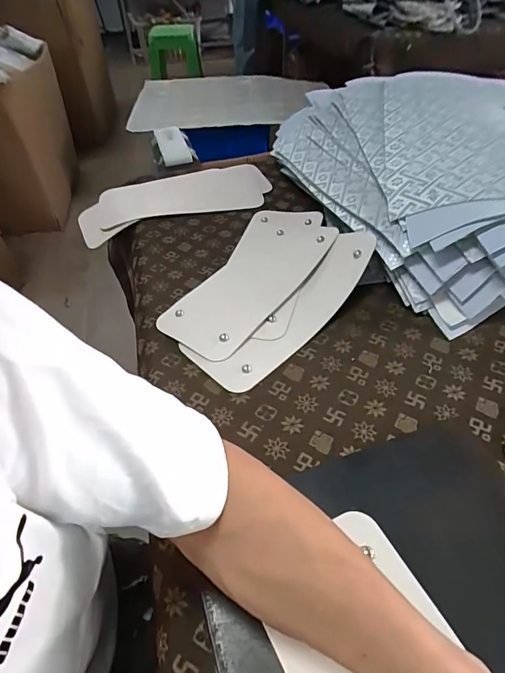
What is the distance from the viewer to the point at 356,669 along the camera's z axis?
0.25 metres

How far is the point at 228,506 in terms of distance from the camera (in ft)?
0.89

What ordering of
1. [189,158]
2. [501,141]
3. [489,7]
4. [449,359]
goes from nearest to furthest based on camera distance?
[449,359]
[501,141]
[189,158]
[489,7]

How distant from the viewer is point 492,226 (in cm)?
48.3

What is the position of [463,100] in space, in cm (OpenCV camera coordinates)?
(32.4, -36.2, 63.0)

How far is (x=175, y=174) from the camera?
0.83 meters

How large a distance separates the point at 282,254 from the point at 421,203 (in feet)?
0.67

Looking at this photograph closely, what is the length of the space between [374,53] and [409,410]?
186.0 cm

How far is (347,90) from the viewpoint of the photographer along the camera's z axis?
0.80 metres

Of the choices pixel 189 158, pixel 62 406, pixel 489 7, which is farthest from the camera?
pixel 489 7

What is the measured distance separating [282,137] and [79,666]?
2.740 feet

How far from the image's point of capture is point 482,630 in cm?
30.5

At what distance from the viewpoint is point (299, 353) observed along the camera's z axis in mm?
505

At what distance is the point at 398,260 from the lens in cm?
53.3

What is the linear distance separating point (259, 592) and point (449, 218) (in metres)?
0.45

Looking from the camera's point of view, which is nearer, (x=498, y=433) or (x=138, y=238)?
(x=498, y=433)

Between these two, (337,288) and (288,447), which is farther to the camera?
(337,288)

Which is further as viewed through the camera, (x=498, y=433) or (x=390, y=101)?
(x=390, y=101)

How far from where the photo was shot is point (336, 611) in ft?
0.82

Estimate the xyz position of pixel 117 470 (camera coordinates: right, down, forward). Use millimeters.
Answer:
(-74, 73, 224)

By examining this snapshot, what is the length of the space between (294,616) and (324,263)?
1.463ft

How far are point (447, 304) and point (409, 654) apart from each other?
1.300ft

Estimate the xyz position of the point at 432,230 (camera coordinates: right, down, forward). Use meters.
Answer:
(0.221, -0.130, 0.504)
